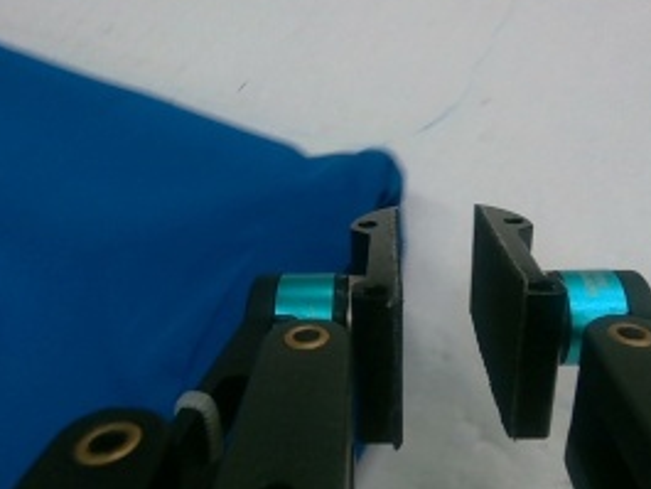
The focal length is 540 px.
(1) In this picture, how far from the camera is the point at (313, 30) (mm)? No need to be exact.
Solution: ~208 millimeters.
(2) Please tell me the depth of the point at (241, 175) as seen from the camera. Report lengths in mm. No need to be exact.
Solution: ~166 millimeters.
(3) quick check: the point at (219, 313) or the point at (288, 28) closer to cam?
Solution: The point at (219, 313).
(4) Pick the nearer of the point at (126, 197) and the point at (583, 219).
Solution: The point at (583, 219).
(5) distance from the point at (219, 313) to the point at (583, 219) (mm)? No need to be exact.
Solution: ~100 millimeters.
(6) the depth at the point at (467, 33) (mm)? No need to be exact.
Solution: ~193 millimeters.
